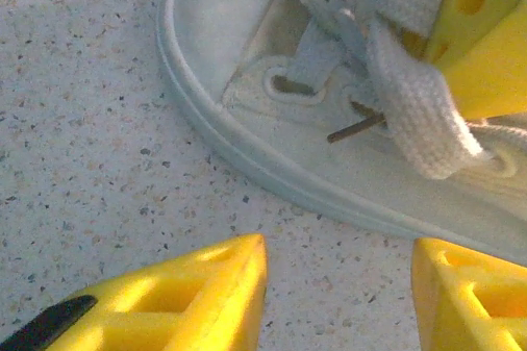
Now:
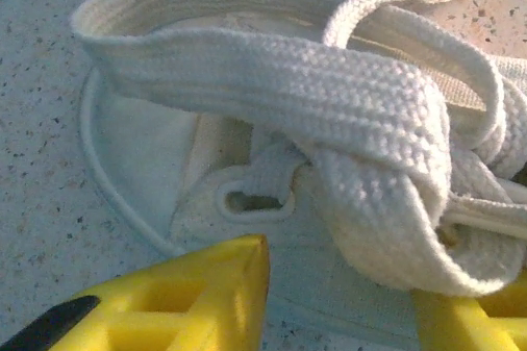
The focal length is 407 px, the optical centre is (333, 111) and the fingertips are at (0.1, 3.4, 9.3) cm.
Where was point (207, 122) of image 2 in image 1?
[272, 14]
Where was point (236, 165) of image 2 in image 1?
[284, 55]
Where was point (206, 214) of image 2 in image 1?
[254, 88]
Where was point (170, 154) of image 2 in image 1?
[237, 35]
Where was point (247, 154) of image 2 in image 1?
[294, 48]
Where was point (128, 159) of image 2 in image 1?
[201, 34]
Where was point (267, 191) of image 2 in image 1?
[306, 80]
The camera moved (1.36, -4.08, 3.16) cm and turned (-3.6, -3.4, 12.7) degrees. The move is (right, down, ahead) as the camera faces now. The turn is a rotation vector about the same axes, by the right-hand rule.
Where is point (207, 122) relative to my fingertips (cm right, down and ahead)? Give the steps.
In image 1: (272, 14)
Lens distortion: small
Corrected for the turn = (272, 14) rotated by (3.6, 3.4, -12.7) degrees = (273, 1)
Shift in y = 1 - 122 = -121 px
Pixels from centre = 1 - 111 = -110 px
Depth = (focal length · move down - pixels from centre · move ahead) / shift = (407 · (-4.08) - (-110) · 3.16) / (-121) = (-1660.56 - (-347.6)) / (-121) = -1312.96 / (-121) = 10.9 cm
Right of the camera = (x - centre x) · depth / focal length = (207 - 333) · 10.9 / 407 = -3.4 cm
Down from the camera = (y - centre y) · depth / focal length = (122 - 111) · 10.9 / 407 = 0.3 cm
Offset = (right, down, depth) - fingertips = (-3.4, 0.3, 10.9) - (0.1, 3.4, 9.3) = (-3.5, -3.1, 1.6) cm
Between the fingers? no
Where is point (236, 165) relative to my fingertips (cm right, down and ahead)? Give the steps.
In image 1: (284, 55)
Lens distortion: small
Corrected for the turn = (284, 55) rotated by (3.6, 3.4, -12.7) degrees = (294, 39)
Shift in y = 39 - 165 = -126 px
Pixels from centre = 39 - 111 = -72 px
Depth = (focal length · move down - pixels from centre · move ahead) / shift = (407 · (-4.08) - (-72) · 3.16) / (-126) = (-1660.56 - (-227.52)) / (-126) = -1433.04 / (-126) = 11.4 cm
Right of the camera = (x - centre x) · depth / focal length = (236 - 333) · 11.4 / 407 = -2.7 cm
Down from the camera = (y - centre y) · depth / focal length = (165 - 111) · 11.4 / 407 = 1.5 cm
Offset = (right, down, depth) - fingertips = (-2.7, 1.5, 11.4) - (0.1, 3.4, 9.3) = (-2.8, -1.9, 2.1) cm
Between the fingers? no
